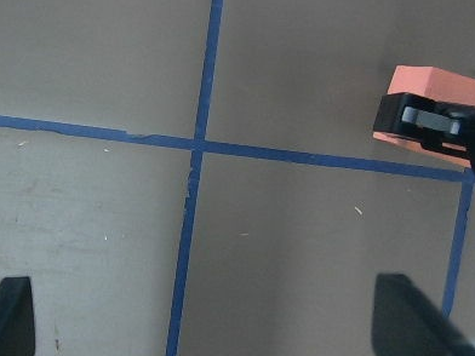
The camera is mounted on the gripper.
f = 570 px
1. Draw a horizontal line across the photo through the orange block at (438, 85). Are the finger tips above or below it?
Below
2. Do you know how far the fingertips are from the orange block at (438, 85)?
Approximately 34 cm
